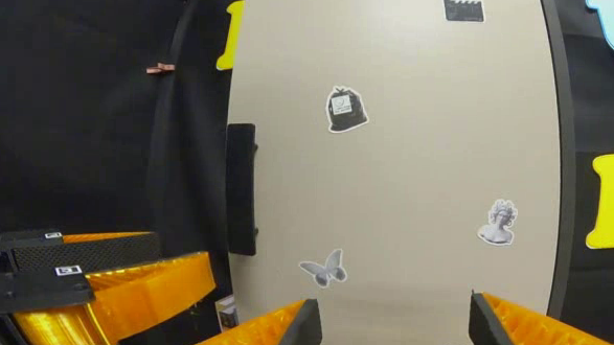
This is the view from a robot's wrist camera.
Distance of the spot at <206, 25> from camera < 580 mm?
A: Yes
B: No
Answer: B: No
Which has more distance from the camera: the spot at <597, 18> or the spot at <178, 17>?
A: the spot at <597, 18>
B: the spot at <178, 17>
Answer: B: the spot at <178, 17>
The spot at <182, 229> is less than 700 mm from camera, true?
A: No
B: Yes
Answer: A: No
